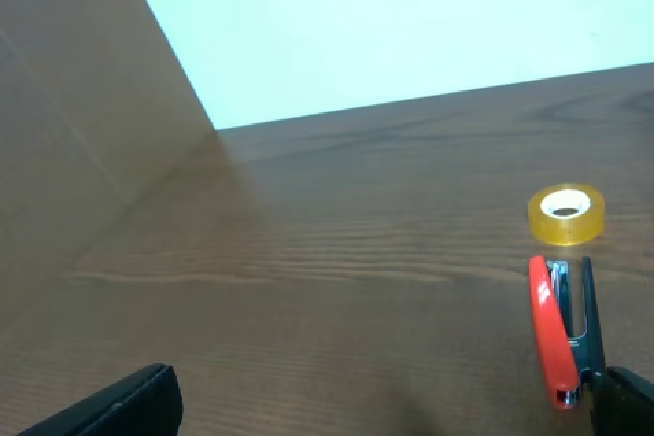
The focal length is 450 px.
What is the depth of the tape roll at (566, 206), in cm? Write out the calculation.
Actual span ≈ 5.3 cm
Edges: (528, 214), (603, 214)
Apparent span = 603 - 528 = 75 px
Distance = focal length × actual span / apparent span = 450 × 5.3 / 75 = 31.8 cm
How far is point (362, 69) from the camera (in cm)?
61.9
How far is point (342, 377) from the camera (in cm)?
29.3
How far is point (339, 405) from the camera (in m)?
0.278
